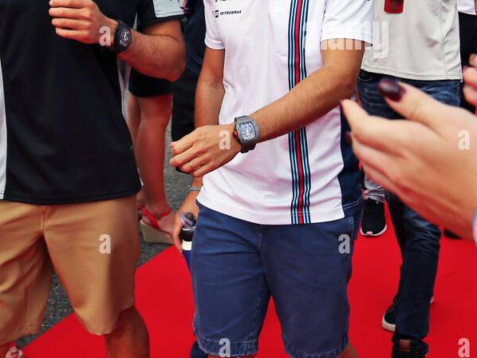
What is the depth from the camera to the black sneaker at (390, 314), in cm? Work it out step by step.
Opposite edges: (383, 329), (433, 296)
Real span across the line of sight ≈ 28.1 cm
Span in pixels = √((433 - 383)² + (329 - 296)²) = 60 px
Focal length ≈ 780 px
Distance = focal length · real span / span in pixels = 780 · 28.1 / 60 = 365.3 cm
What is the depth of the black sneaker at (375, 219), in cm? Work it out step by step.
Opposite edges: (373, 200), (373, 237)
Real span across the line of sight ≈ 22.8 cm
Span in pixels = 237 - 200 = 37 px
Distance = focal length · real span / span in pixels = 780 · 22.8 / 37 = 480.6 cm
